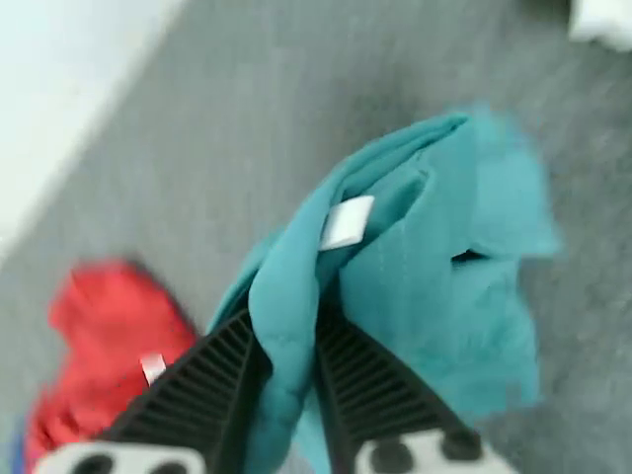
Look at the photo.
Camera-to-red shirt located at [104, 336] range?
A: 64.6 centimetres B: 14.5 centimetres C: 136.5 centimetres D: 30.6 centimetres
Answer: D
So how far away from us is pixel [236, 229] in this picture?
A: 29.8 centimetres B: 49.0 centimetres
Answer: A
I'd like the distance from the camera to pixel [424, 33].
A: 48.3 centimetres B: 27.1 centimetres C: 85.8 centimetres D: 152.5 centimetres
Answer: B
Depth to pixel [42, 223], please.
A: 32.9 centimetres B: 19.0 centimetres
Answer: A
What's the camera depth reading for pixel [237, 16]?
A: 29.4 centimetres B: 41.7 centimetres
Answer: A
